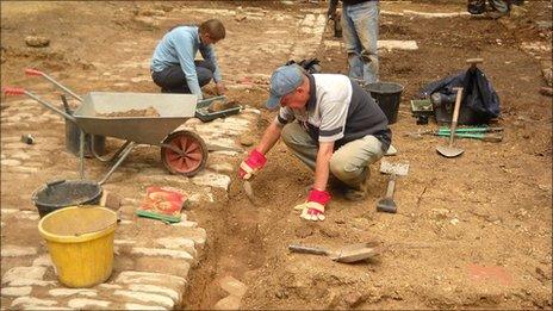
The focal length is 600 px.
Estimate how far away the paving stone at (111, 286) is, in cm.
378.3
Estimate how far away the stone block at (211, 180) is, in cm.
540.8
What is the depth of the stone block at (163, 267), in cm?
405.5
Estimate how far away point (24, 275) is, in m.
3.926
